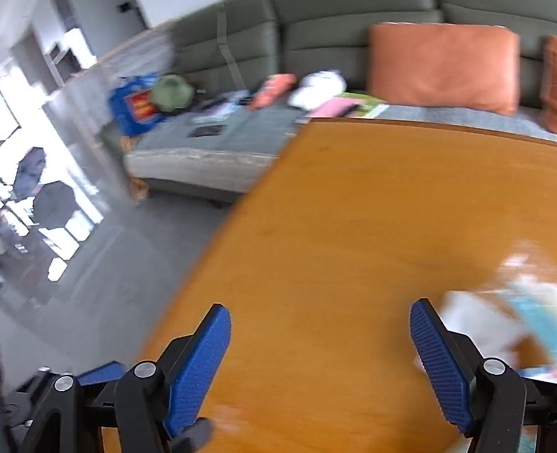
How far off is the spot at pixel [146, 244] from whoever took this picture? Roughly 165.1 cm.
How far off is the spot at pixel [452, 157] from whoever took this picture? Roughly 37.3 cm.
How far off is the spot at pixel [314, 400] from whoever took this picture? Roughly 23.2 cm.
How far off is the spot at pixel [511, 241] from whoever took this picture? Roughly 26.0 cm.
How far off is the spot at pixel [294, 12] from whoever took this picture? Roughly 122.1 cm.
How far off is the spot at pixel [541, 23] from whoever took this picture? Roughly 62.3 cm.
